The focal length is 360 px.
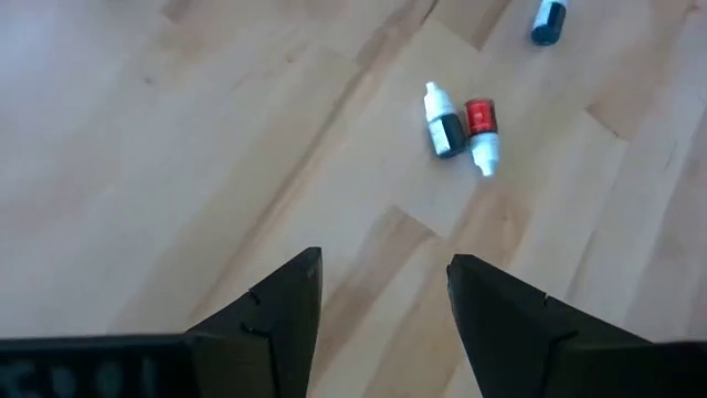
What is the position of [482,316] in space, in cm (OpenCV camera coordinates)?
(3.0, 2.6, 8.4)

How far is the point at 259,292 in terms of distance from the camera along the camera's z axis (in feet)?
0.24

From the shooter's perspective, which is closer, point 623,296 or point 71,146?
point 71,146

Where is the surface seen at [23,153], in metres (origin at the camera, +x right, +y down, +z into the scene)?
(-0.177, -0.028, 0.189)

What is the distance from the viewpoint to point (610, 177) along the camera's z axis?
28.1 centimetres

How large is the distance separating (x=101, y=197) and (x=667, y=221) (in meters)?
0.40

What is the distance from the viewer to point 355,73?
0.24m

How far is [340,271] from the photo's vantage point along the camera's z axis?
0.716ft

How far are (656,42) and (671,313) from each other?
233 mm

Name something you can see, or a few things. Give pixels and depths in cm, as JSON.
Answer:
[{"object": "dark bottle", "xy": [444, 122], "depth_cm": 23.1}, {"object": "red bottle", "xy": [479, 132], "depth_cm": 23.4}]

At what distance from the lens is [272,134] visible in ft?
0.73

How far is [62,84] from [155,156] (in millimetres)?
64

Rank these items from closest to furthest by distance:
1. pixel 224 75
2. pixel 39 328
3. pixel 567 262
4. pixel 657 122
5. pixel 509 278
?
1. pixel 509 278
2. pixel 39 328
3. pixel 224 75
4. pixel 567 262
5. pixel 657 122

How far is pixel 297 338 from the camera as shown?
74 millimetres

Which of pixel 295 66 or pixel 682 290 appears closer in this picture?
pixel 295 66

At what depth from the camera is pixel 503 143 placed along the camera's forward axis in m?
0.26

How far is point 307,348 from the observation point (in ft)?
0.28

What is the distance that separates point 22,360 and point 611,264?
0.32 metres
